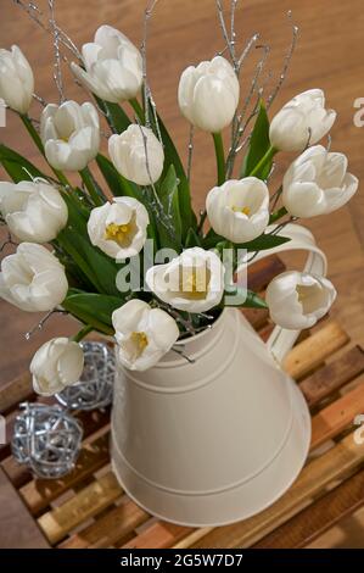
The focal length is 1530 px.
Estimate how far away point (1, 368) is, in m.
1.711
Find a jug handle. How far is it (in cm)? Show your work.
Position in the image: (311, 266)
Endpoints: (280, 362), (302, 227)
Apparent span = √((302 − 280)² + (362 − 227)²) = 137 px
Real span ≈ 10.4 cm
Depth = focal length × real span / apparent span = 1530 × 10.4 / 137 = 116.1 cm
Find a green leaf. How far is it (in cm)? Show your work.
Position in the image: (182, 178)
Endpoints: (151, 111), (192, 228)
Apparent span = √((192 − 151)² + (228 − 111)²) = 124 px
Real span ≈ 8.6 cm
Depth = focal length × real span / apparent span = 1530 × 8.6 / 124 = 106.1 cm
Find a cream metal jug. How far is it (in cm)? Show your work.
Position in the image: (214, 419)
Endpoints: (156, 515), (319, 251)
Apparent span = √((319 − 156)² + (515 − 251)²) = 310 px
Real span ≈ 23.8 cm
Depth = focal length × real span / apparent span = 1530 × 23.8 / 310 = 117.5 cm
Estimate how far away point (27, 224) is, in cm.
96.1
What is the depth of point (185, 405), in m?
1.120
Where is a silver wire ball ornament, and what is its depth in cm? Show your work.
Position in the image: (46, 440)
Endpoints: (27, 402), (63, 474)
Apparent span = √((63 − 27)² + (474 − 402)²) = 80 px
Real span ≈ 6.9 cm
Depth = focal length × real span / apparent span = 1530 × 6.9 / 80 = 132.0 cm
